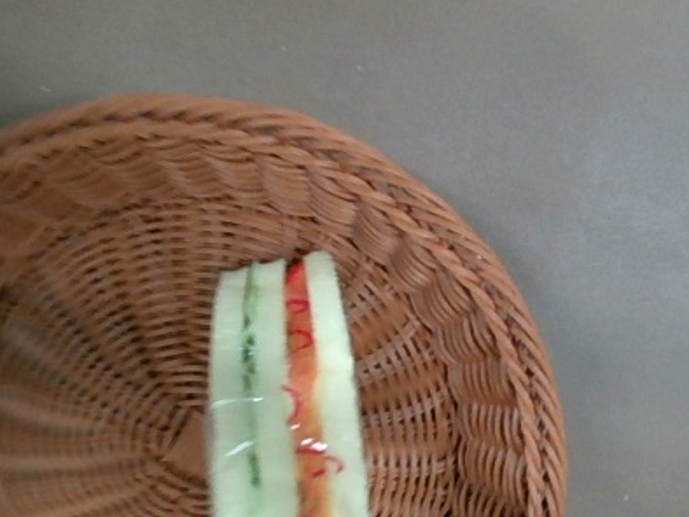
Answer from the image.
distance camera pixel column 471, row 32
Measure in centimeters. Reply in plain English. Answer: Roughly 28.3 centimetres.
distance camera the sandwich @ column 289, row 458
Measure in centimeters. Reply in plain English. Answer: Approximately 21.6 centimetres.
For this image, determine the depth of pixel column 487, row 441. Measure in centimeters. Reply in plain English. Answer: It's about 27.4 centimetres away.
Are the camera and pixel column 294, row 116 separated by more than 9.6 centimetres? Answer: Yes
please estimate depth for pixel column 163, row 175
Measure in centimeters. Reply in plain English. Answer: Pixel column 163, row 175 sits about 26.9 centimetres away.
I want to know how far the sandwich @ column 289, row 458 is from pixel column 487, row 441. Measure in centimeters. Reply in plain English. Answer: Estimated: 9.7 centimetres.
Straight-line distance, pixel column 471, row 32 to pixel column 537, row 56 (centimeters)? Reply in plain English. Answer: That's roughly 3.0 centimetres.
